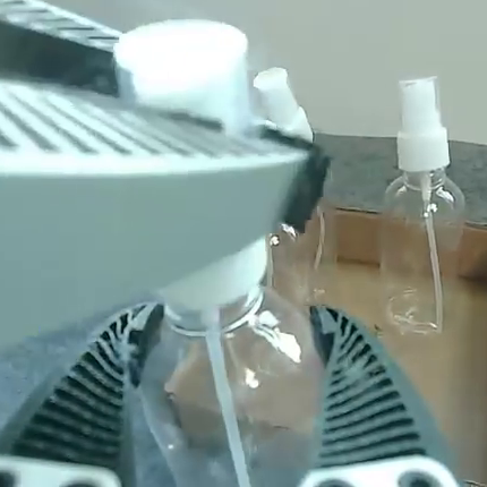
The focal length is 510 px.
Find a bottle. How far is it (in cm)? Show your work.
Location: (423, 221)
Opposite edges: (384, 202), (463, 207)
Size in pixels = sqrt((463 - 384)^2 + (207 - 202)^2) = 79 px
Real size ≈ 3.7 cm
Distance from the camera = focal length * real size / size in pixels = 510 * 3.7 / 79 = 23.9 cm
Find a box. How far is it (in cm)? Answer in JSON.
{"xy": [468, 370], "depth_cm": 26.9}
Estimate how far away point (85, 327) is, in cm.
33.0
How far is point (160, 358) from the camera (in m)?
0.112
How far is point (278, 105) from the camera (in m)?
0.248
